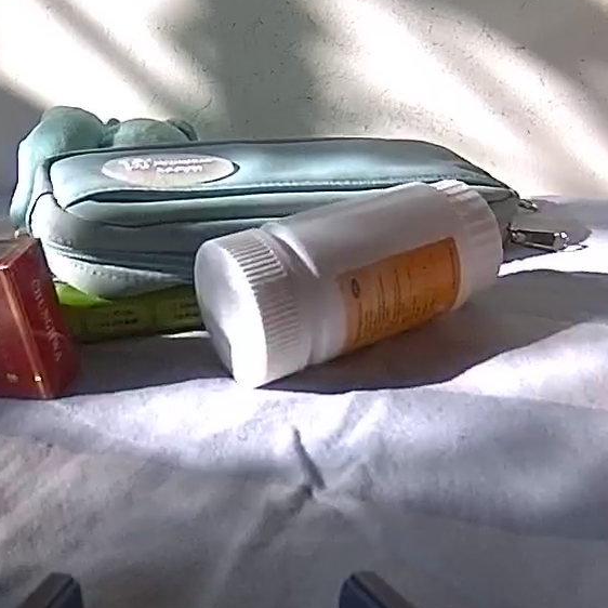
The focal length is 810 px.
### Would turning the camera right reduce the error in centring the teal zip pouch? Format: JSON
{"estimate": "no"}

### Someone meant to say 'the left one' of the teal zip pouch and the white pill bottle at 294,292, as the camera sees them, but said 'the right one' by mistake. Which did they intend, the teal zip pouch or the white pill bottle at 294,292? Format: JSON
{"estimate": "the teal zip pouch"}

